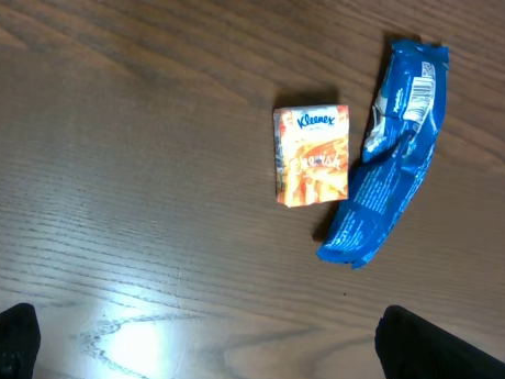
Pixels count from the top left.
<question>The orange pack: how far in front of the fingers, along the direction the hand points?
Options: 11.1 cm | 18.5 cm</question>
<answer>18.5 cm</answer>
<question>Lining up with the long blue wrapper at (408, 104) — what's the left/right and up/down move for the gripper?
Options: left: 15.5 cm, up: 1.7 cm | right: 15.5 cm, up: 1.7 cm</question>
<answer>right: 15.5 cm, up: 1.7 cm</answer>
<question>How far does the hand need to go straight ahead to be even with the long blue wrapper at (408, 104)?
Options: 2.5 cm | 5.1 cm | 20.3 cm | 10.2 cm</question>
<answer>20.3 cm</answer>
<question>For alignment with the orange pack, would you move the gripper left or right?
Options: left | right</question>
<answer>right</answer>
